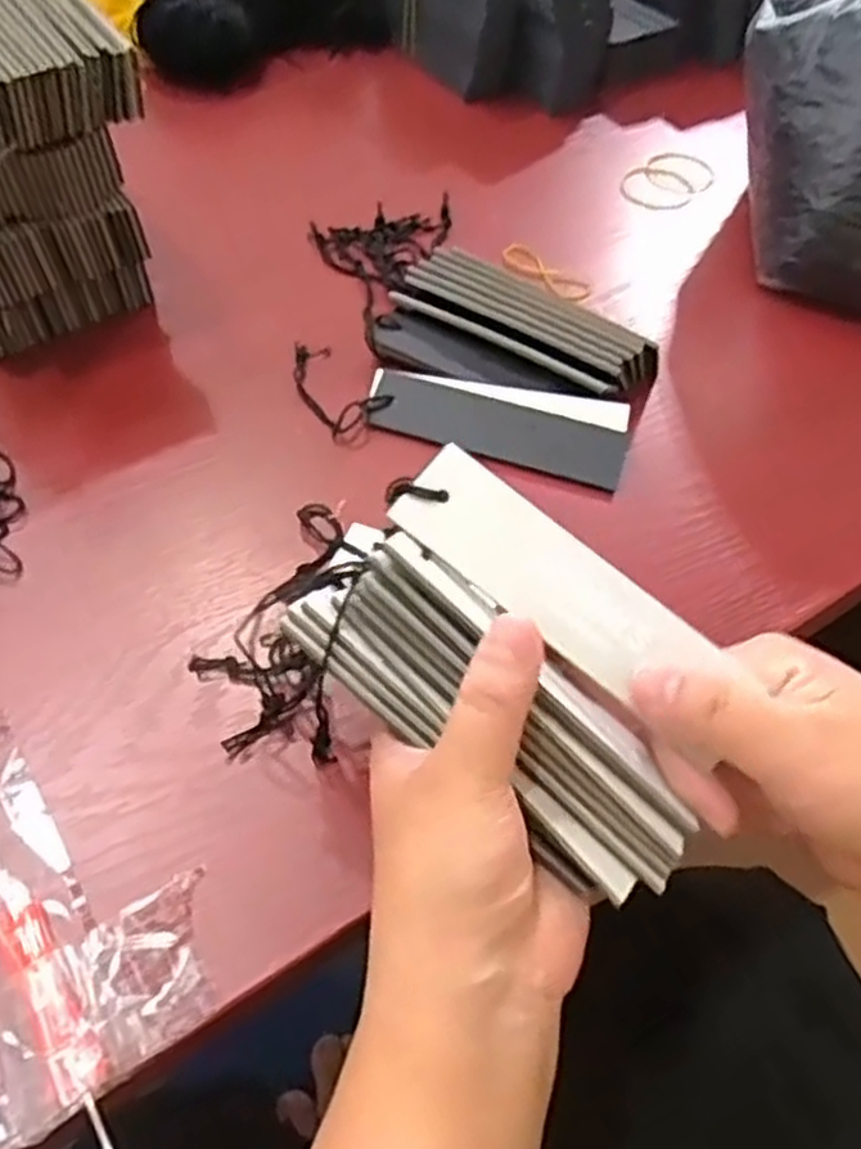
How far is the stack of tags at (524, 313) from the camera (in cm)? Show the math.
Endpoints: (408, 267), (655, 379)
Real size ≈ 14.1 cm
Size in pixels = √((655 - 408)² + (379 - 267)²) = 271 px
Focal length ≈ 900 px
Depth = focal length · real size / size in pixels = 900 · 14.1 / 271 = 46.8 cm
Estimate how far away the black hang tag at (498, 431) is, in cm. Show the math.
Endpoints: (373, 395), (625, 464)
Real size ≈ 12.6 cm
Size in pixels = √((625 - 373)² + (464 - 395)²) = 261 px
Depth = focal length · real size / size in pixels = 900 · 12.6 / 261 = 43.4 cm
